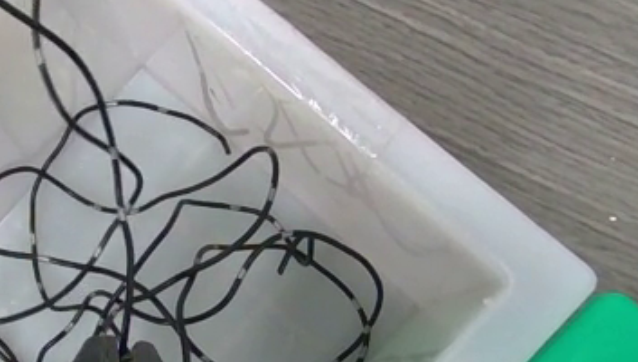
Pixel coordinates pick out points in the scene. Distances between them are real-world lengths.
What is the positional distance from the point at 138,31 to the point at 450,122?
8.9 centimetres

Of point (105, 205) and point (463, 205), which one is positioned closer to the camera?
point (463, 205)

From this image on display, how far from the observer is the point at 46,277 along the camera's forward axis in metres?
0.201

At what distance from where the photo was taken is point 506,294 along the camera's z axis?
0.440 ft

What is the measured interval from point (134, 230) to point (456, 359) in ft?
0.340

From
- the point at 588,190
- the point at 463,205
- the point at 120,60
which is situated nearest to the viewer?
the point at 463,205

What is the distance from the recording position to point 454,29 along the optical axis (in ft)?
0.740

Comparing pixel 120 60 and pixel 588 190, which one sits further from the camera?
pixel 588 190

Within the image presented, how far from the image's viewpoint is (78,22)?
6.46 inches

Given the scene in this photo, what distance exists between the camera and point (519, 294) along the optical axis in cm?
13.4

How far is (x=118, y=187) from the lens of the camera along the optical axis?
207 mm

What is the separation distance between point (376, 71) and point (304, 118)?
0.267ft

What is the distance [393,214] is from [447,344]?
0.085ft

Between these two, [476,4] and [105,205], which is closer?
[105,205]

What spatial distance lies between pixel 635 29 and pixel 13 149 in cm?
16.2

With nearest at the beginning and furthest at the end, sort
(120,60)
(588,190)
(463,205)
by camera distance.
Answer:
(463,205)
(120,60)
(588,190)

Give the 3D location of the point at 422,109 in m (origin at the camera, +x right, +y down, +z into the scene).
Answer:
(0.026, -0.018, 0.221)

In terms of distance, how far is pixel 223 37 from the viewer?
0.141 meters

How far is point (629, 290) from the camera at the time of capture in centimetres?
21.4

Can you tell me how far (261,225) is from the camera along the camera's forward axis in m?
0.208

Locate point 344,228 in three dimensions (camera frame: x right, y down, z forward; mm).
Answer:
(5, 12, 195)

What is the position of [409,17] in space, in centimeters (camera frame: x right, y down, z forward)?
(2.2, -4.3, 22.6)

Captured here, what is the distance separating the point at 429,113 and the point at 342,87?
85 millimetres
